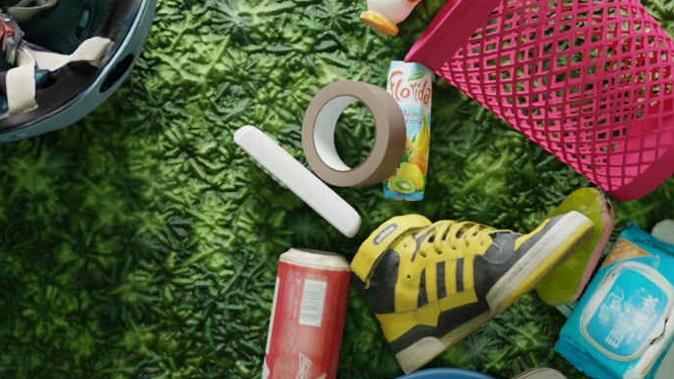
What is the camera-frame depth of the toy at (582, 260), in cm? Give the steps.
Edge pixels: (597, 188), (546, 303)
True size parallel to the image plane ≈ 11.2 cm
Size in pixels = √((597 − 546)² + (303 − 188)²) = 126 px
Focal length ≈ 910 px
Depth = focal length × true size ÷ size in pixels = 910 × 11.2 ÷ 126 = 80.9 cm
